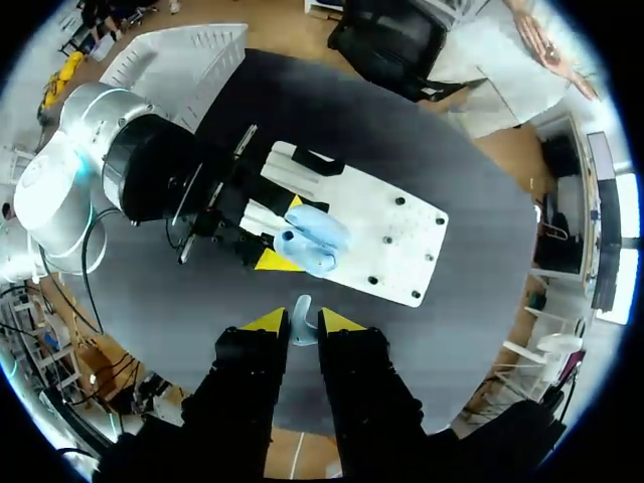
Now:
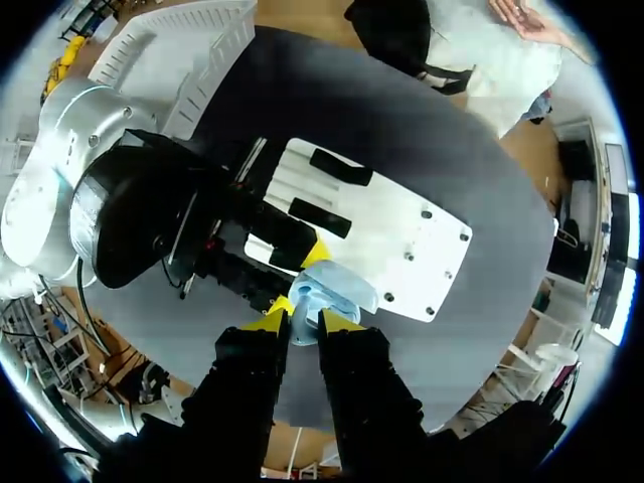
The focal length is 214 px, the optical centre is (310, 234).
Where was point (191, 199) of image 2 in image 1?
[198, 167]
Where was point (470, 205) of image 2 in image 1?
[446, 193]
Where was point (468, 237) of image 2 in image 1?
[444, 221]
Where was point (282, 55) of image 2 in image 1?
[268, 73]
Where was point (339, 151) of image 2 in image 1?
[317, 150]
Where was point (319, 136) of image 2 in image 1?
[301, 139]
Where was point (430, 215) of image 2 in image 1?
[403, 201]
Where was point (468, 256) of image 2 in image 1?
[447, 239]
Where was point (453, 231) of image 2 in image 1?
[428, 216]
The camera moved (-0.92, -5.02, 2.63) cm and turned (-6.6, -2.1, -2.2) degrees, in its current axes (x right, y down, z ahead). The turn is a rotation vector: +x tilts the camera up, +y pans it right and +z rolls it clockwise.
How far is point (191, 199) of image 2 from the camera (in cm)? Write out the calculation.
Same point in image 1: (198, 167)
Lens distortion: too large to triangulate
Depth by eye: about 11.2 cm
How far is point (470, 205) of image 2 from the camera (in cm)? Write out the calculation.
Same point in image 1: (446, 193)
Lens distortion: too large to triangulate
Depth by eye: about 26.1 cm
